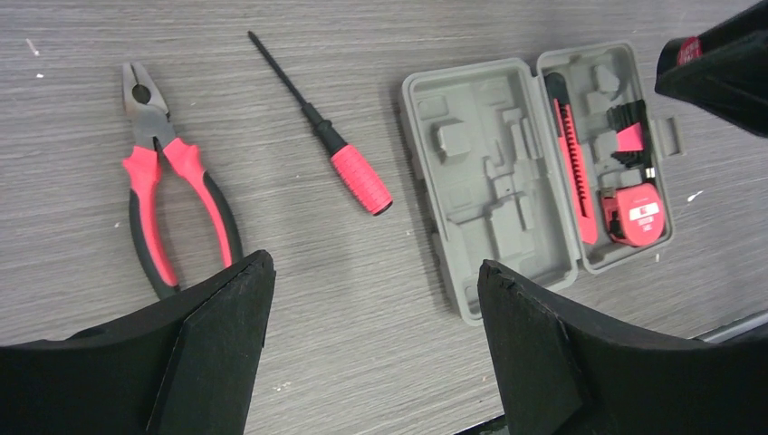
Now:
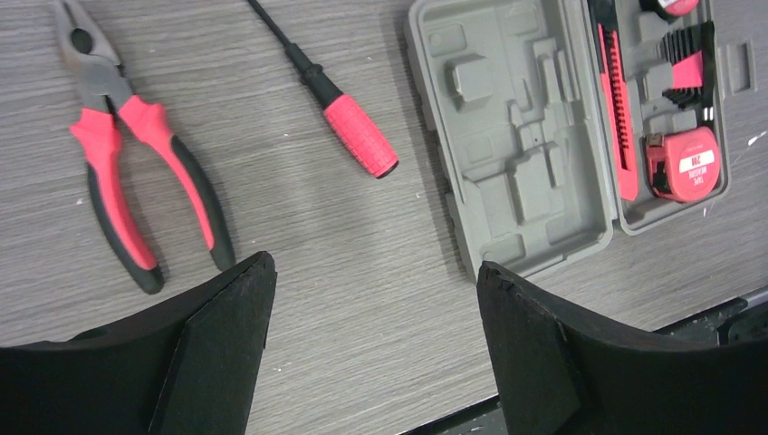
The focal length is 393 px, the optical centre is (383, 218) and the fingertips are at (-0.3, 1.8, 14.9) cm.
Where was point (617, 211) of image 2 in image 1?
[580, 252]
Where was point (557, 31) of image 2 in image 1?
[521, 103]
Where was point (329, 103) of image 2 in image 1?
[335, 151]
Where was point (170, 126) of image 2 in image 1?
[203, 164]
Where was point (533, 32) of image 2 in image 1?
[502, 103]
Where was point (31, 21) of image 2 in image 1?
[99, 78]
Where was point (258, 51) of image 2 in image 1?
[279, 107]
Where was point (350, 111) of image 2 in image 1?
[353, 158]
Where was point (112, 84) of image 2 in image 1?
[161, 128]
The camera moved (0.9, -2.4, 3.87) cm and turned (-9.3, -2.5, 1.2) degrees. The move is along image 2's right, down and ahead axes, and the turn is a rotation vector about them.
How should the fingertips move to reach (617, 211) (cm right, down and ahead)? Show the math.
Match in image 1: (580, 252)
Lens distortion: small
Without the rotation = (580, 252) rotated by (9.3, 2.5, -1.2) degrees = (602, 184)
Parallax in y = 184 − 211 = -27 px
Pixels from centre = 184 − 218 = -34 px
Depth = (focal length × move down − pixels from centre × move ahead) ÷ parallax = (393 × (-2.4) − (-34) × 3.87) ÷ (-27) = (-943.2 − (-131.58)) ÷ (-27) = -811.62 ÷ (-27) = 30.1 cm
Right of the camera = (x − centre x) × depth ÷ focal length = (617 − 383) × 30.1 ÷ 393 = 17.9 cm
Down from the camera = (y − centre y) × depth ÷ focal length = (211 − 218) × 30.1 ÷ 393 = -0.5 cm
From the fingertips = (right, down, depth) − fingertips = (17.9, -0.5, 30.1) − (-0.3, 1.8, 14.9) = (18.2, -2.3, 15.2) cm
Between the fingers? no
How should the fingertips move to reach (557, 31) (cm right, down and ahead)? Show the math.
Match in image 1: (521, 103)
Lens distortion: small
Without the rotation = (521, 103) rotated by (9.3, 2.5, -1.2) degrees = (547, 23)
Parallax in x = 547 − 557 = -10 px
Pixels from centre = 547 − 383 = 164 px
Depth = (focal length × move right − pixels from centre × move ahead) ÷ parallax = (393 × 0.9 − 164 × 3.87) ÷ (-10) = (353.7 − 634.68) ÷ (-10) = -280.98 ÷ (-10) = 28.1 cm
Right of the camera ≈ 12.6 cm
Down from the camera ≈ -13.5 cm
From the fingertips = (right, down, depth) − fingertips = (12.6, -13.5, 28.1) − (-0.3, 1.8, 14.9) = (12.9, -15.3, 13.2) cm
Between the fingers? no
